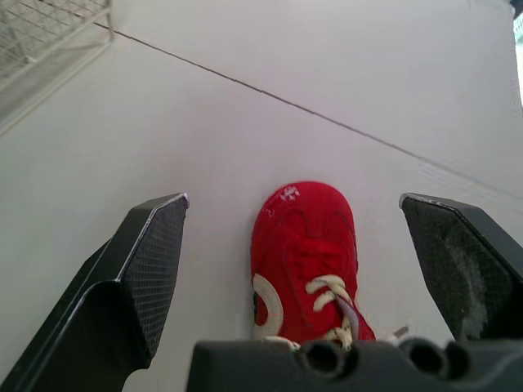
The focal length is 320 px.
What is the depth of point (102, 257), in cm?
6.3
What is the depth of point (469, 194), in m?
0.30
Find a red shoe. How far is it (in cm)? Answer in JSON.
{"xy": [304, 261], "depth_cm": 18.4}
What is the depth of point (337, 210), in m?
0.22
